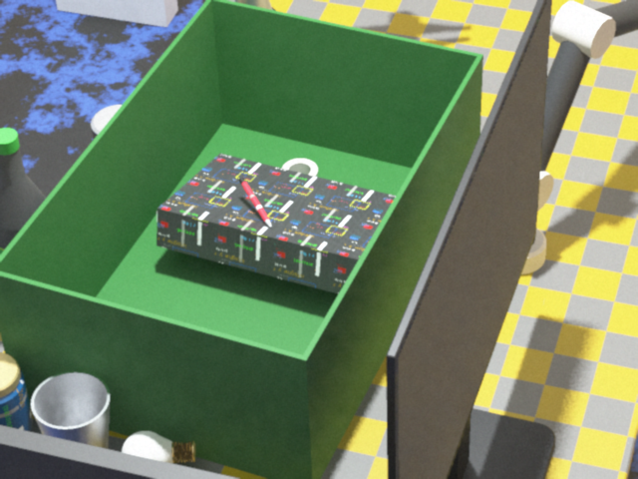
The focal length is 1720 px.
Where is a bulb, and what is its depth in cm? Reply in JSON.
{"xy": [159, 448], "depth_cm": 200.5}
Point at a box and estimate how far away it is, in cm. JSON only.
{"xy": [296, 213], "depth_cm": 225.0}
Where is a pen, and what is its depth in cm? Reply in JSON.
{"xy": [255, 202], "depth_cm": 222.8}
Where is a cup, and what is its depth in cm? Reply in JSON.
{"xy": [74, 408], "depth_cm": 205.5}
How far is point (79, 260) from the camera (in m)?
2.190
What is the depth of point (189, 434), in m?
2.030
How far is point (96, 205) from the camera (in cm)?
219.7
